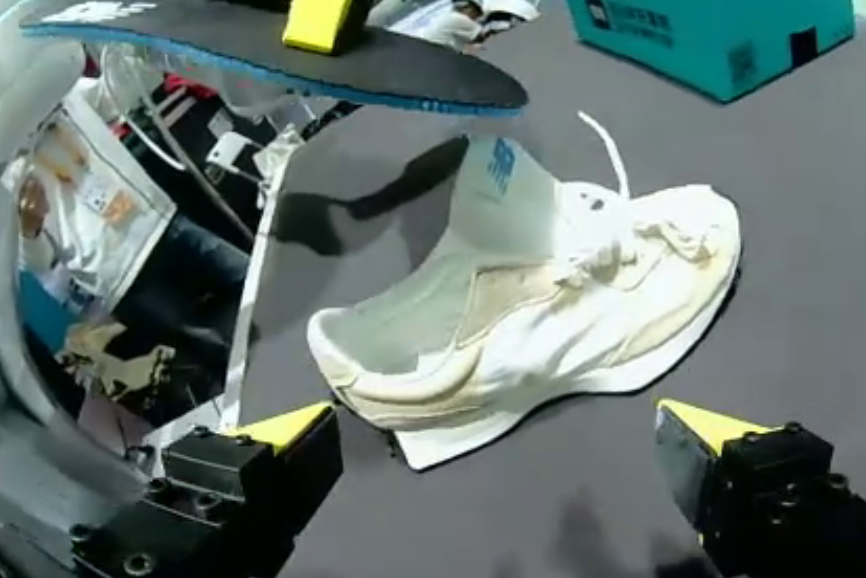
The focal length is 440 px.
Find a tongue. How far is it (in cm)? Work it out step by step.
Pixel: (503, 204)
Endpoints: (498, 254), (511, 140)
Span in the image = √((511 − 498)² + (254 − 140)²) = 115 px
True span ≈ 5.8 cm
Depth = focal length × true span ÷ span in the image = 440 × 5.8 ÷ 115 = 22.2 cm
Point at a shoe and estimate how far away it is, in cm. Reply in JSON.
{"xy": [559, 287], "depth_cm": 23.3}
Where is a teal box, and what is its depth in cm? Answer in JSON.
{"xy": [772, 5], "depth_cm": 36.1}
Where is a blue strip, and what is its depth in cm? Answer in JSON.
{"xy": [480, 109], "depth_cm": 16.9}
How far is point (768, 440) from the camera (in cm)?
7.3
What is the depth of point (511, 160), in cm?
21.4
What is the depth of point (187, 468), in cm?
6.0
